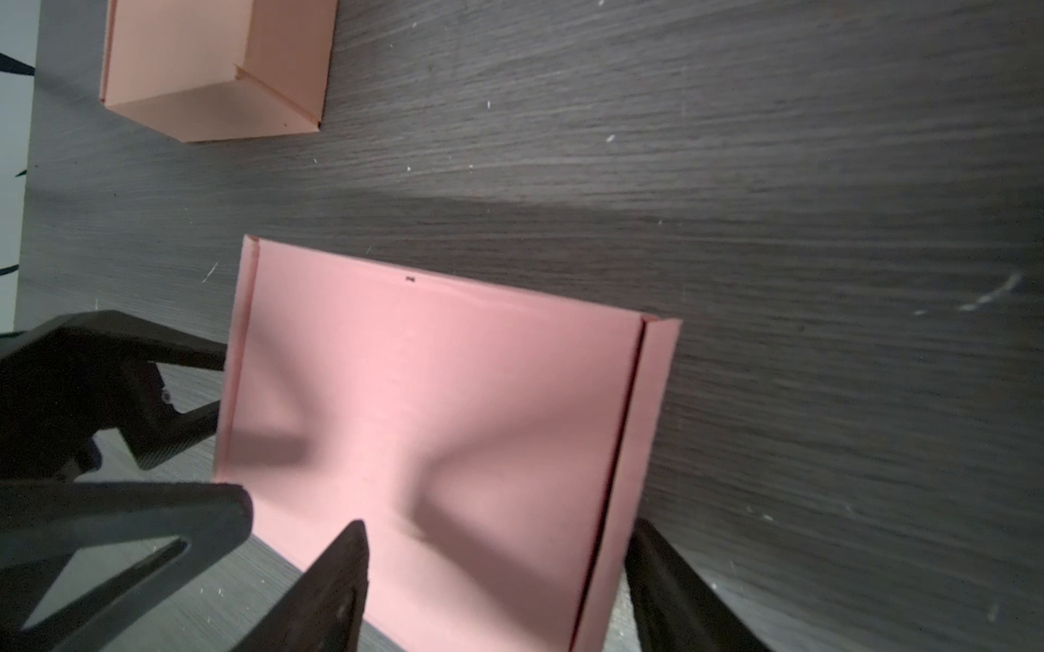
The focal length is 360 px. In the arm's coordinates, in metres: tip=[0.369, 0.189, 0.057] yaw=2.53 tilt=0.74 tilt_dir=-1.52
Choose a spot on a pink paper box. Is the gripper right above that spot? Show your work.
Pink paper box: at (443, 408)
Going straight down, the gripper lands at: (494, 537)
Error right in the picture ≈ -0.013 m
Error up in the picture ≈ 0.030 m
Picture right, in the arm's axes = (cos(yaw), sin(yaw)) = (cos(2.53), sin(2.53)) = (-0.819, 0.574)
Picture up, in the arm's axes = (-sin(yaw), cos(yaw)) = (-0.574, -0.819)
Move = error right × picture right + error up × picture up = -0.013 × (-0.819, 0.574) + 0.030 × (-0.574, -0.819) = (-0.007, -0.032) m
Goal = tip + move = (0.369, 0.189) + (-0.007, -0.032) = (0.362, 0.157) m
Length of the move = √((-0.007)² + (-0.032)²) = 0.033 m
Lined up (within 0.02 m)? 0.033 ≥ 0.02, so no
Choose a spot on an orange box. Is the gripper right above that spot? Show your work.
Orange box: at (212, 71)
Going straight down, the gripper lands at: (494, 537)
Error right in the picture ≈ -0.141 m
Error up in the picture ≈ 0.168 m
Picture right, in the arm's axes = (cos(yaw), sin(yaw)) = (cos(2.53), sin(2.53)) = (-0.819, 0.574)
Picture up, in the arm's axes = (-sin(yaw), cos(yaw)) = (-0.574, -0.819)
Move = error right × picture right + error up × picture up = -0.141 × (-0.819, 0.574) + 0.168 × (-0.574, -0.819) = (0.019, -0.219) m
Goal = tip + move = (0.369, 0.189) + (0.019, -0.219) = (0.388, -0.030) m
Length of the move = √(0.019² + (-0.219)²) = 0.220 m
Lined up (within 0.02 m)? 0.220 ≥ 0.02, so no
